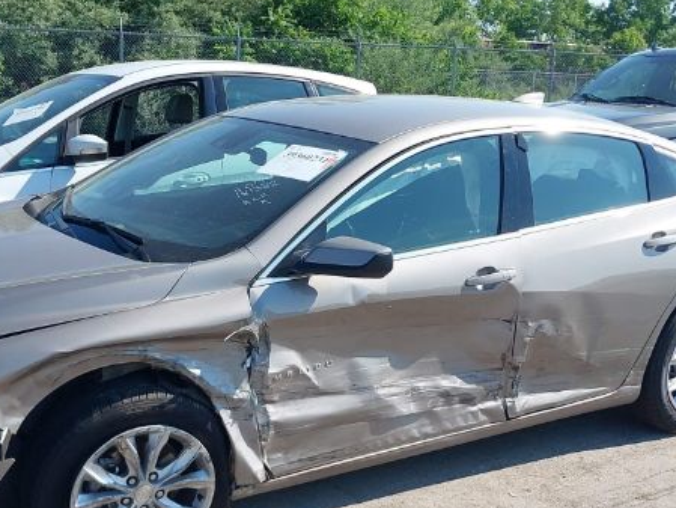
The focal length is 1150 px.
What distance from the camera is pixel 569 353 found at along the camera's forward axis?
17.4ft

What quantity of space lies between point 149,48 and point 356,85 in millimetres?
15593

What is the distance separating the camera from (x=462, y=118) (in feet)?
17.0

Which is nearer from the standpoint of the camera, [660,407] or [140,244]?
[140,244]

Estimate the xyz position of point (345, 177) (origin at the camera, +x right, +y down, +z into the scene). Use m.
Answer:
(0.03, -0.31, 4.70)

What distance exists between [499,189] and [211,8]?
80.3 feet

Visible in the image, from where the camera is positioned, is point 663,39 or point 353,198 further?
point 663,39

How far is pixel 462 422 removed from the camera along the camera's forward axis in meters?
4.98

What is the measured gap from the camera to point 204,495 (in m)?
4.27

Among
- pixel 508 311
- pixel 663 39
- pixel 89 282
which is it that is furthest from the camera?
pixel 663 39

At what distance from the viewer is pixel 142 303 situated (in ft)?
13.5

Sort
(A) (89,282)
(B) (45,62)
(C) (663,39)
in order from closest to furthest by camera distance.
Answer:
(A) (89,282)
(B) (45,62)
(C) (663,39)

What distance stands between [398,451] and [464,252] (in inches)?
34.6

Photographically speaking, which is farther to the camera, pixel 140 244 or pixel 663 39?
pixel 663 39

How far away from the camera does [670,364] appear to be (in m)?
5.78

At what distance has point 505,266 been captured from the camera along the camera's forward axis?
16.4 feet

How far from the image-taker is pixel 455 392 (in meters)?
4.91

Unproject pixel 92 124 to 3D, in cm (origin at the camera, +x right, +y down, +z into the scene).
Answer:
(-159, -84, 747)

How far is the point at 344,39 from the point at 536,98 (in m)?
20.1

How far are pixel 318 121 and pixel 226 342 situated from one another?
1383 millimetres

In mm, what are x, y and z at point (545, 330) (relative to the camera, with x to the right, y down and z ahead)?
(920, 343, 5162)

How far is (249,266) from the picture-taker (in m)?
4.38

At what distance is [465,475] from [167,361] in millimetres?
1824
